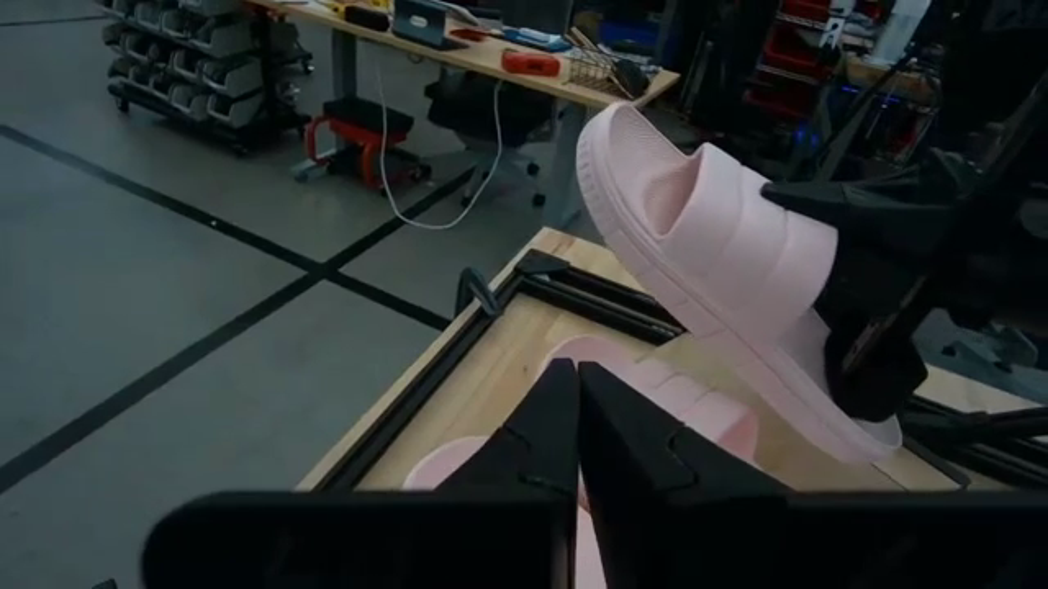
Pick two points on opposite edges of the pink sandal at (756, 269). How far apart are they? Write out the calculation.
Actual span ~ 7.4 cm
Opposite edges: (696, 336), (805, 216)
Span in pixels = sqrt((805 - 696)**2 + (336 - 216)**2) = 162 px
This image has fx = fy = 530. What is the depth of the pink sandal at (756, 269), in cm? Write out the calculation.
Depth = focal length * actual span / span in pixels = 530 * 7.4 / 162 = 24.2 cm
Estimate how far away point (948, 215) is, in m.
0.226
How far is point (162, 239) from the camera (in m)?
2.086
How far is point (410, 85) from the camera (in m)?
2.737
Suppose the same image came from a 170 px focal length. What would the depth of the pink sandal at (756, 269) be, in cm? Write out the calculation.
Depth = focal length * actual span / span in pixels = 170 * 7.4 / 162 = 7.8 cm
